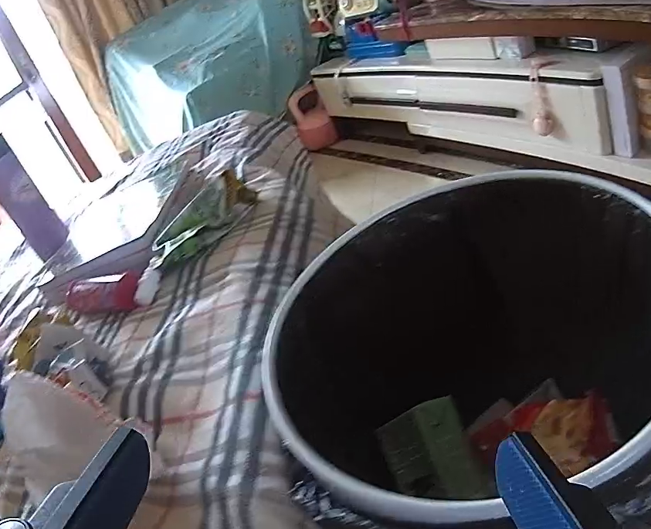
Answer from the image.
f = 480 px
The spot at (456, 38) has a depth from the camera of 1144mm.
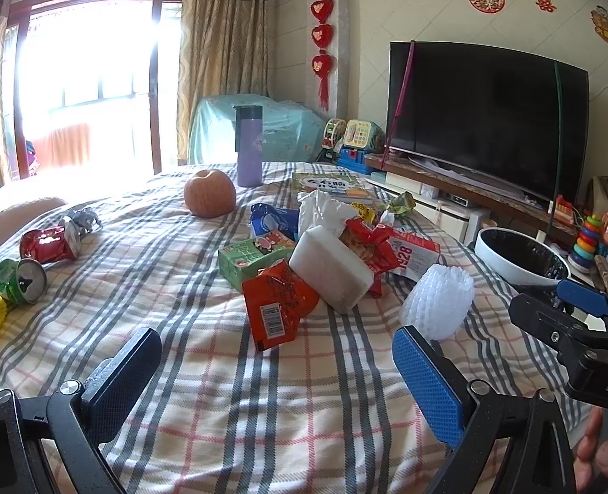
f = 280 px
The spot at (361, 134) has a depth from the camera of 1726mm.
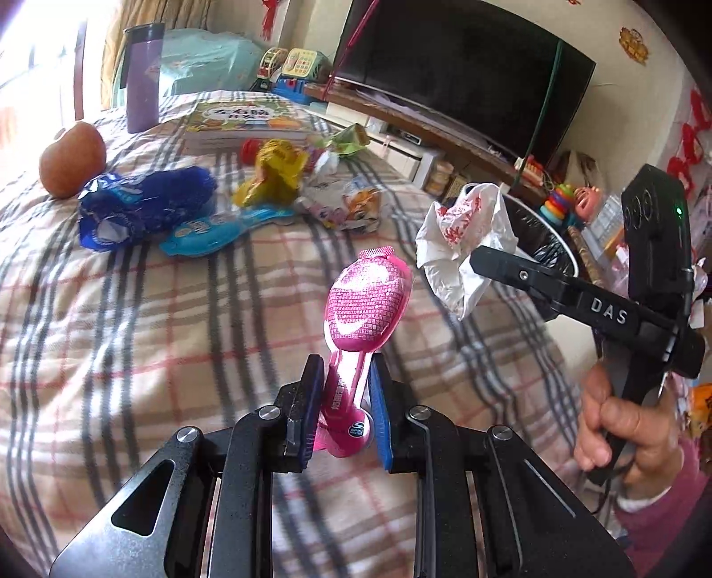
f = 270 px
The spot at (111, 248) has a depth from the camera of 139mm.
